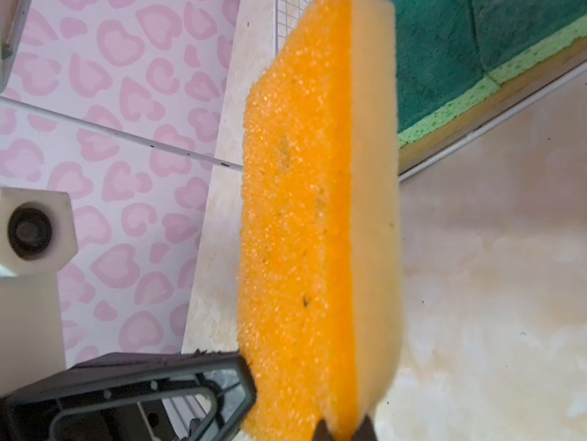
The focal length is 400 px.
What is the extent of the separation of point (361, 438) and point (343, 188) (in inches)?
1.96

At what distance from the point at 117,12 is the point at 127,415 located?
2.380 ft

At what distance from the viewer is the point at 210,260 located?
646 millimetres

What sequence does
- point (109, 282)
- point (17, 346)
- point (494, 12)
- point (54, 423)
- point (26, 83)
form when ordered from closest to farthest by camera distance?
point (54, 423), point (17, 346), point (494, 12), point (26, 83), point (109, 282)

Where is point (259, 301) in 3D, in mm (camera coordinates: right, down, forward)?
(-10, 24, 131)

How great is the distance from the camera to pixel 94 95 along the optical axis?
2.336ft

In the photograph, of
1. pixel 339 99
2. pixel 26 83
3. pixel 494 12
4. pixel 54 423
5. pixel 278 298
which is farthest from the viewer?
pixel 26 83

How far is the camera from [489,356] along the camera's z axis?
0.211 meters

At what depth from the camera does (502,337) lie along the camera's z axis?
0.672 feet

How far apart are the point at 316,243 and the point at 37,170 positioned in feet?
2.357

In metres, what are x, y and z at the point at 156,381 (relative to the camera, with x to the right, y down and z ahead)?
(-0.045, 0.051, 0.142)

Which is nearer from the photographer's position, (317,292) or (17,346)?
(317,292)

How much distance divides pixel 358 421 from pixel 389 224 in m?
0.041

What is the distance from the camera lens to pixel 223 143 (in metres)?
0.684

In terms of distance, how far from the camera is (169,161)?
0.772 metres

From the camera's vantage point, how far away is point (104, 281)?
736 mm

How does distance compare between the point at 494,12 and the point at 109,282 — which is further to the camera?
the point at 109,282

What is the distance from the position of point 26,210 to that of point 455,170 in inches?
8.87

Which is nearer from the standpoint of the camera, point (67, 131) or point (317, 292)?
point (317, 292)

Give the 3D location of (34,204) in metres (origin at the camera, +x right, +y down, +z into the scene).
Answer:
(-0.102, -0.006, 0.174)

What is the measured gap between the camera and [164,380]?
14.1cm

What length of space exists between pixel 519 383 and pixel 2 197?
241 mm

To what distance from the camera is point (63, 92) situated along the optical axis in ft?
2.271
